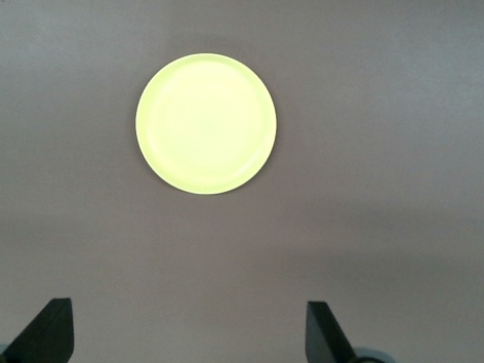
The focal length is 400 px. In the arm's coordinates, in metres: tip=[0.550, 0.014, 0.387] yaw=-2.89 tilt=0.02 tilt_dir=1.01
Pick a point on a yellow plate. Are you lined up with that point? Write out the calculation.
Yellow plate: at (204, 118)
Spot straight below the gripper: (214, 173)
Gap right in the picture ~ -0.012 m
Gap up in the picture ~ 0.075 m
Picture right, in the arm's axes = (cos(yaw), sin(yaw)) = (cos(-2.89), sin(-2.89)) = (-0.969, -0.249)
Picture up, in the arm's axes = (-sin(yaw), cos(yaw)) = (0.249, -0.969)
Move = gap right * picture right + gap up * picture up = -0.012 * (-0.969, -0.249) + 0.075 * (0.249, -0.969) = (0.030, -0.070) m
New position = tip + move = (0.550, 0.014) + (0.030, -0.070) = (0.580, -0.056) m
Length of the move = sqrt(0.030**2 + (-0.070)**2) = 0.076 m
Lined up (within 0.02 m)? 0.076 >= 0.02, so no
